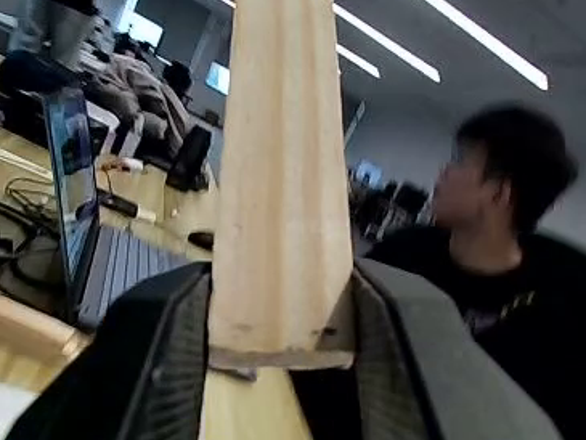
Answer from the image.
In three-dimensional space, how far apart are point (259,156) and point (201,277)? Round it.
4 cm
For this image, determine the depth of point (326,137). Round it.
12 cm
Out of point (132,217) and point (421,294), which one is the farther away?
Point (132,217)
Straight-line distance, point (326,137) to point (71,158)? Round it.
51 cm
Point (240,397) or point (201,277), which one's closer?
Point (201,277)
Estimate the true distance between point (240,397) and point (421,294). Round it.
54 cm
